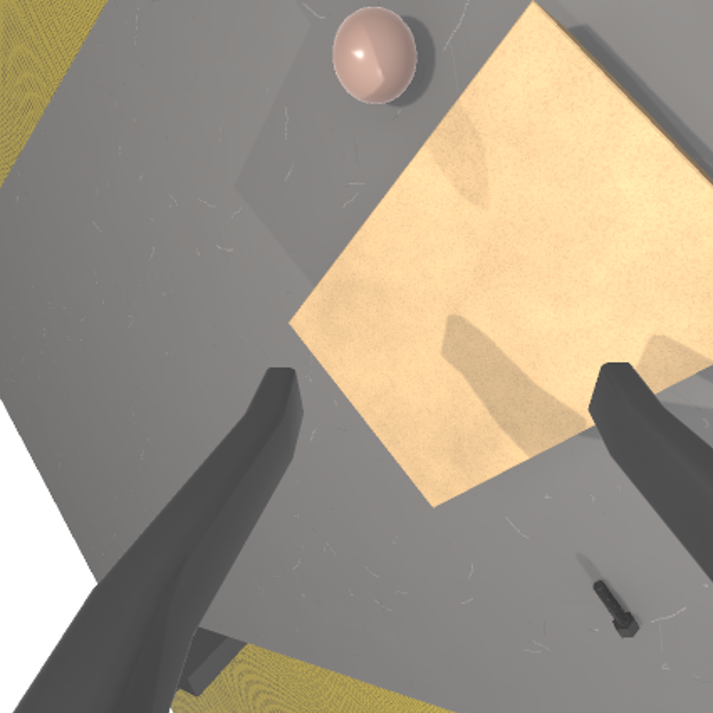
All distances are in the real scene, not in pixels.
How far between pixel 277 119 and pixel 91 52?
22.1cm

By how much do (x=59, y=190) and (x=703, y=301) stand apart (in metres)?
0.597

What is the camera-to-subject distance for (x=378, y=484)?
375mm

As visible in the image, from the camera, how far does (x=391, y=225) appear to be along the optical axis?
0.218m

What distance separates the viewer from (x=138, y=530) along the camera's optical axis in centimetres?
75.3

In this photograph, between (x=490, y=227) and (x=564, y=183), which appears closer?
(x=564, y=183)

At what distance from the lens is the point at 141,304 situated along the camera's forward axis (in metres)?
0.498

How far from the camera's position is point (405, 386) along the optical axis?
0.823 feet

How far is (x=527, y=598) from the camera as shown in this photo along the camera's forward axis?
1.061ft

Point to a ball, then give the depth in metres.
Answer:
[374,54], 0.203 metres

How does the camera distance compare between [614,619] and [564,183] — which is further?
[614,619]

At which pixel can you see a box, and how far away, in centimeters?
[537, 269], 18.2 centimeters

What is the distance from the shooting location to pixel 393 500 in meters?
0.372

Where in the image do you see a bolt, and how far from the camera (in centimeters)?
(618,611), 27.1 centimeters

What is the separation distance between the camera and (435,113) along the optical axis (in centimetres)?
23.4

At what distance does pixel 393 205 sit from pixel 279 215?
143mm

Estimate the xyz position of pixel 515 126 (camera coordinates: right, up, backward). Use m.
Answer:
(0.062, 0.090, -0.167)

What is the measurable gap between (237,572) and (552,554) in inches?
16.76

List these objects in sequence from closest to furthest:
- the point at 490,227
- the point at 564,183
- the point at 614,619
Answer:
the point at 564,183 → the point at 490,227 → the point at 614,619

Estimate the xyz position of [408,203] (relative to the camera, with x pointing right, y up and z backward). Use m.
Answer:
(0.025, 0.072, -0.208)
